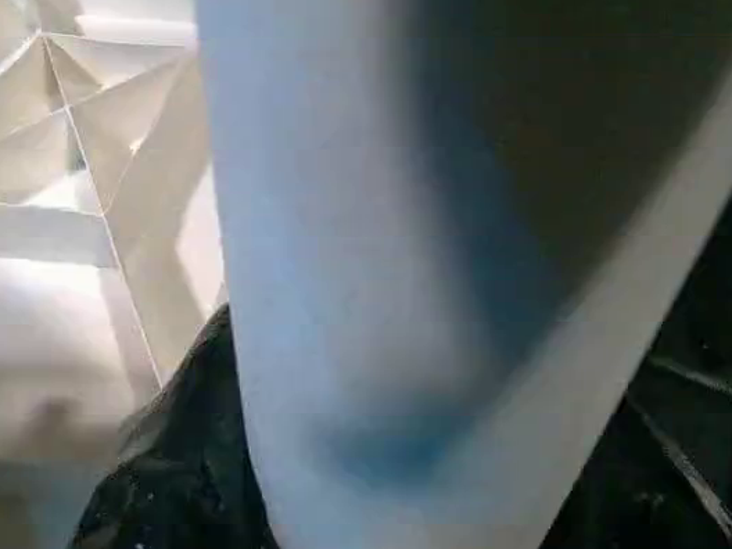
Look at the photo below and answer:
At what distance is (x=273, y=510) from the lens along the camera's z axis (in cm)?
7.5

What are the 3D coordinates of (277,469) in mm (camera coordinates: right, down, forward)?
(-11, 25, 70)

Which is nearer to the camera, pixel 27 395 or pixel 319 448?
pixel 319 448

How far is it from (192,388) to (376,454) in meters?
0.029

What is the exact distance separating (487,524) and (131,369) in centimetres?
21.8

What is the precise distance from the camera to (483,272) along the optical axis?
0.049 metres

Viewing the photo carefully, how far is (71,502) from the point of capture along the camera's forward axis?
0.692ft

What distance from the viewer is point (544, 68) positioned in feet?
0.135

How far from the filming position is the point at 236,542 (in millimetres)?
71

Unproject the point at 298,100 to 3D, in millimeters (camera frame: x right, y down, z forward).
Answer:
(-6, -14, 45)

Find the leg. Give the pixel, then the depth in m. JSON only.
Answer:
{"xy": [355, 225], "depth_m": 0.049}

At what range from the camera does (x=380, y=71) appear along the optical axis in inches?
1.67

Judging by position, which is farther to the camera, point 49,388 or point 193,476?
point 49,388

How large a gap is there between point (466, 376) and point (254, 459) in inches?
1.38

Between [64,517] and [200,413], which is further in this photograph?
[64,517]

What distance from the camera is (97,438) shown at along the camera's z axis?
226 mm

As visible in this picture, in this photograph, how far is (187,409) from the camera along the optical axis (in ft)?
0.235
